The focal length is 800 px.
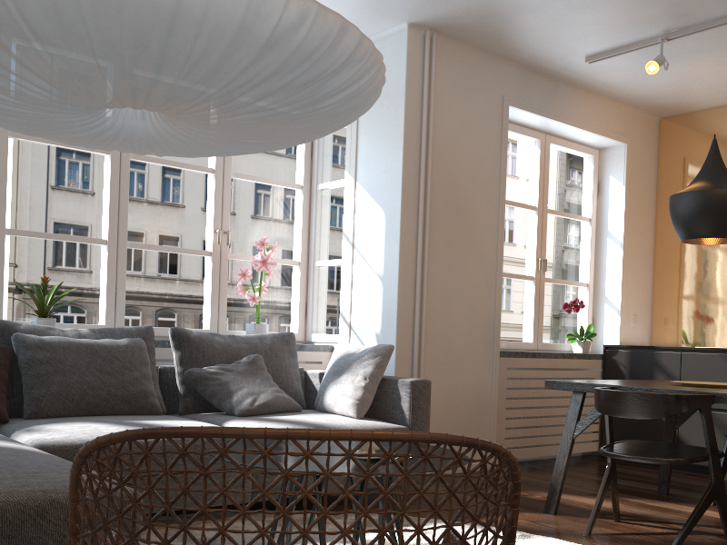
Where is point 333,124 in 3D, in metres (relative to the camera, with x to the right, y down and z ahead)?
(-0.09, -0.45, 2.54)

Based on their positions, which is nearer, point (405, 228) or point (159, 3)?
point (159, 3)

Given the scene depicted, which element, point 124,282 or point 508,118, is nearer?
point 124,282

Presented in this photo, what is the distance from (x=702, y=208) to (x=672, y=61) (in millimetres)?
1964

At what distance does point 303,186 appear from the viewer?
5669 millimetres

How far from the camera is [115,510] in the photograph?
109 cm

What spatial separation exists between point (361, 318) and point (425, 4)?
190 centimetres

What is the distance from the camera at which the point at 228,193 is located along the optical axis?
5283mm

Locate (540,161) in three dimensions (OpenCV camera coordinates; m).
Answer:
(1.34, -0.84, 6.20)

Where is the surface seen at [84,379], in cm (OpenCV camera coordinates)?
(-131, 50, 375)

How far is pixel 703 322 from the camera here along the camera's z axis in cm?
636

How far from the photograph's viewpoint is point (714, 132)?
21.2 ft

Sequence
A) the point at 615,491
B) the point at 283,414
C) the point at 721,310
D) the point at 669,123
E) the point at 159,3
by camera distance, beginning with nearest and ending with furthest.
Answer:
the point at 159,3 < the point at 615,491 < the point at 283,414 < the point at 721,310 < the point at 669,123

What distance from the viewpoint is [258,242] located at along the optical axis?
517 cm

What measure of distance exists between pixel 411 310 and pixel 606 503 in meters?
1.61

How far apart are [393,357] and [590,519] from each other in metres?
1.67

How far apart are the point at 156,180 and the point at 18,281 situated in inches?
429

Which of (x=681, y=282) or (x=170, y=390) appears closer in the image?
(x=170, y=390)

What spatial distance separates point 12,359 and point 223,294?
166 centimetres

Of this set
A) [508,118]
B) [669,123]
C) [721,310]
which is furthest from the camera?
[669,123]

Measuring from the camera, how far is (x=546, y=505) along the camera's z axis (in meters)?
4.01

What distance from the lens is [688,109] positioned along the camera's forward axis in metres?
6.57

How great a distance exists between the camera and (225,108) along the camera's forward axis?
221 cm
